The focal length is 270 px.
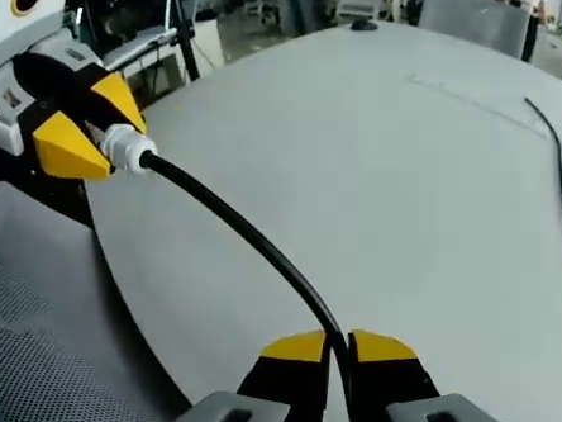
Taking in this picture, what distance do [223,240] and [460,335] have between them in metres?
0.23

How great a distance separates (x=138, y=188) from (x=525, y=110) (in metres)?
0.70

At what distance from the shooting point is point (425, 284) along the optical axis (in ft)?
0.63

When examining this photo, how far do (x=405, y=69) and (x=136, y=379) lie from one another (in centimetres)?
68.4

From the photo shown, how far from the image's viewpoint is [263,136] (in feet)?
1.22

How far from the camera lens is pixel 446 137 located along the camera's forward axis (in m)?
0.31

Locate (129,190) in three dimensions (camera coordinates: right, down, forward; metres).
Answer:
(-0.226, -0.027, 0.351)

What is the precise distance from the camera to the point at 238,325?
0.665 feet

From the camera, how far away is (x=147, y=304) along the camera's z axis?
0.23 meters

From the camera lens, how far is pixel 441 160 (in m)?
0.28

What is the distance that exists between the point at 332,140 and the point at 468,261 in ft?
0.74

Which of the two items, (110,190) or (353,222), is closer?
(353,222)

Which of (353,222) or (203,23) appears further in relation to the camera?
(203,23)

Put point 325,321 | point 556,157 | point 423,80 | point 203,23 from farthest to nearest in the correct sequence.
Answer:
point 203,23 → point 423,80 → point 556,157 → point 325,321

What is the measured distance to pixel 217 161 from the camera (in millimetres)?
351

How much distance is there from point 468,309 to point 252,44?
3944 mm

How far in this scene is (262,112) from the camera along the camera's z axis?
0.42 meters

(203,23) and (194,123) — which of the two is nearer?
(194,123)

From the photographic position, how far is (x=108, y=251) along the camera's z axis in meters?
0.28

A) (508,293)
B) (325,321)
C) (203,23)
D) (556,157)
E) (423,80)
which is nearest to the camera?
(325,321)

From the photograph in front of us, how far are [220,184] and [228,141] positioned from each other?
0.09 meters

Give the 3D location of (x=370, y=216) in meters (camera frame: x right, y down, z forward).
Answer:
(0.085, 0.005, 0.248)

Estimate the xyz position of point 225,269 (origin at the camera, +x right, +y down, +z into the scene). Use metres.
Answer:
(-0.052, 0.053, 0.240)
